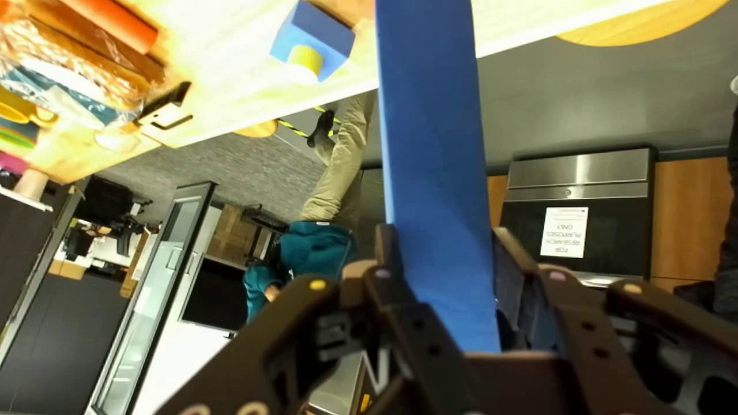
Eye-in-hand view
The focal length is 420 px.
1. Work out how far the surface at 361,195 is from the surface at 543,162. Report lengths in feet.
3.9 feet.
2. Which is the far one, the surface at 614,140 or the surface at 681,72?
The surface at 614,140.
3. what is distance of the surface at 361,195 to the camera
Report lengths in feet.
9.4 feet.
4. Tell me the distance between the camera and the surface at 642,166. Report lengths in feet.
6.2 feet.
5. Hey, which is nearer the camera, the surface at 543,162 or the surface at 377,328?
The surface at 377,328.
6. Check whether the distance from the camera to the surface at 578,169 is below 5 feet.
Nope.
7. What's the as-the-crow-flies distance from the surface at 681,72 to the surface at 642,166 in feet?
1.6 feet.
